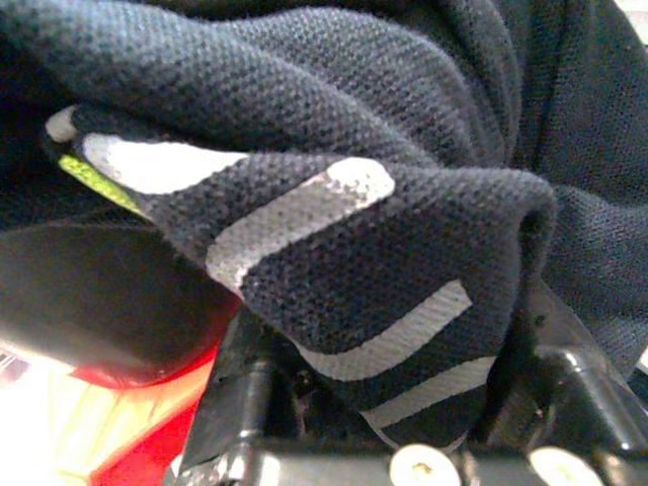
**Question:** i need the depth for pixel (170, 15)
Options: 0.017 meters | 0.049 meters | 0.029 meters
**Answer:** 0.049 meters

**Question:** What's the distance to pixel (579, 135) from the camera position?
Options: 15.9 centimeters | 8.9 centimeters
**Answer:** 8.9 centimeters

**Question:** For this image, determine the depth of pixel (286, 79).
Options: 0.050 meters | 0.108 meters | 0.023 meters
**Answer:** 0.050 meters

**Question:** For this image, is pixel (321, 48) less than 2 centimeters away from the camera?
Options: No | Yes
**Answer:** No

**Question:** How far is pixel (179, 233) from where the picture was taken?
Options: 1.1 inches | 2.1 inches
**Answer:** 2.1 inches

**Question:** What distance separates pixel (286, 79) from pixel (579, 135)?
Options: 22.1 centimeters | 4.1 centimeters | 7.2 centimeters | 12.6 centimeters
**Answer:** 7.2 centimeters

